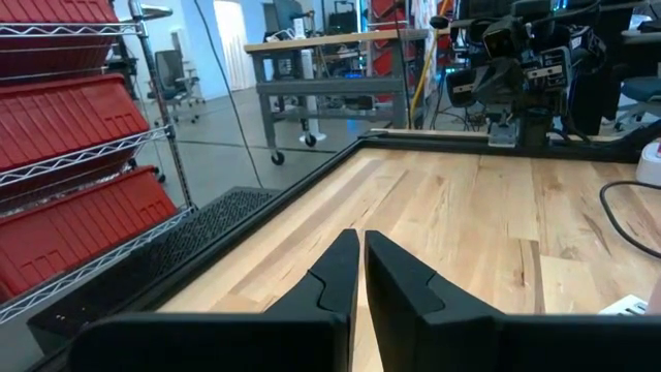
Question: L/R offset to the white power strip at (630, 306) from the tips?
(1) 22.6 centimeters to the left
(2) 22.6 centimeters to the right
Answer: (2)

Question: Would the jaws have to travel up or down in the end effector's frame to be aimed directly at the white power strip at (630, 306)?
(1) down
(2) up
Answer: (1)

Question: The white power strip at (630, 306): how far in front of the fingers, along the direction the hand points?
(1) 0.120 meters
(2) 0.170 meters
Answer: (1)

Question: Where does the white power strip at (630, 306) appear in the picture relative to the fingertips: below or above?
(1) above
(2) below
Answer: (2)

